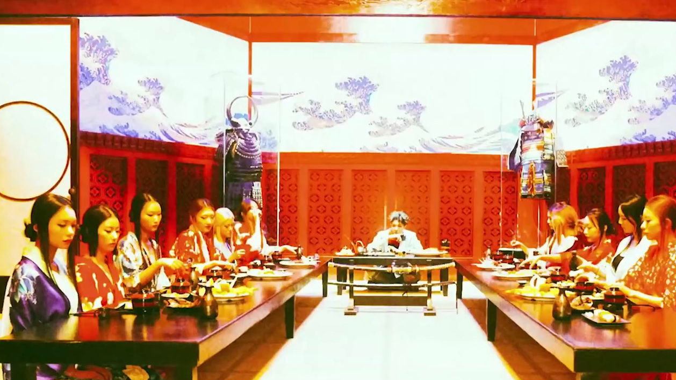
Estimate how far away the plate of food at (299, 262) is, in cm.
555.5
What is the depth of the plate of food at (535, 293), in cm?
342.6
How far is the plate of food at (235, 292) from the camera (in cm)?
327.3
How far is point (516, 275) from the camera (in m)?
4.516
